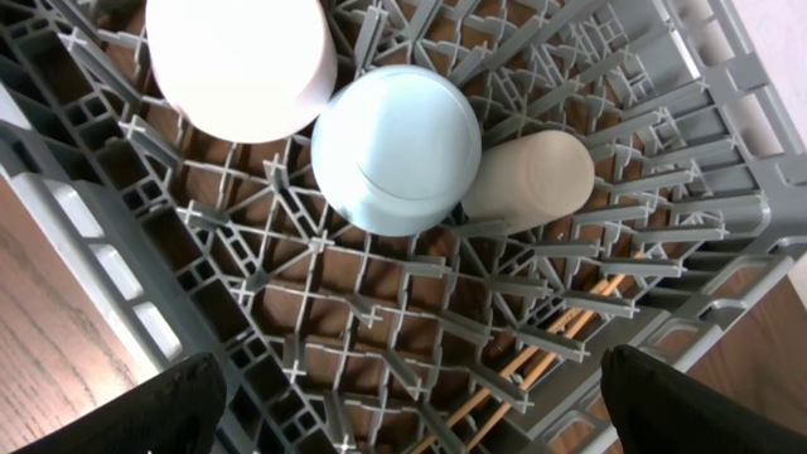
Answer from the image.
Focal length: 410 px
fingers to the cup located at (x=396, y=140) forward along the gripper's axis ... 7.1in.
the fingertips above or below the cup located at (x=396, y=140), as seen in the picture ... Below.
